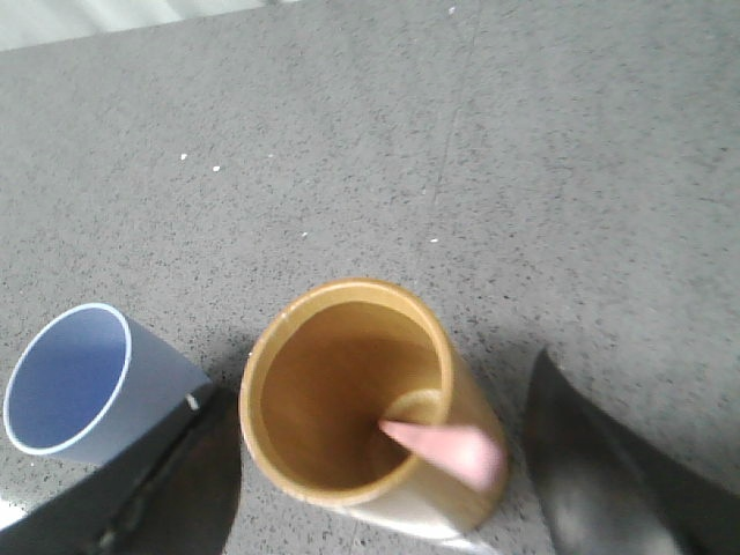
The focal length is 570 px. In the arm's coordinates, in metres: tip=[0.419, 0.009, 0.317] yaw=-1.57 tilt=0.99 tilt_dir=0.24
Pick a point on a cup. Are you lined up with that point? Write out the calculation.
Cup: pixel (355, 355)
Spot straight below the gripper: (530, 550)
Offset right in the picture: about -0.054 m
Offset up in the picture: about 0.073 m
Picture right, in the arm's axes = (cos(yaw), sin(yaw)) = (cos(-1.57), sin(-1.57)) = (0.001, -1.000)
Picture up, in the arm's axes = (-sin(yaw), cos(yaw)) = (1.000, 0.001)
Move = offset right * picture right + offset up * picture up = -0.054 * (0.001, -1.000) + 0.073 * (1.000, 0.001) = (0.073, 0.054) m
New position = tip + move = (0.419, 0.009) + (0.073, 0.054) = (0.492, 0.063) m
Length of the move = sqrt(0.073^2 + 0.054^2) = 0.091 m
Lined up (within 0.02 m)? 0.091 >= 0.02, so no
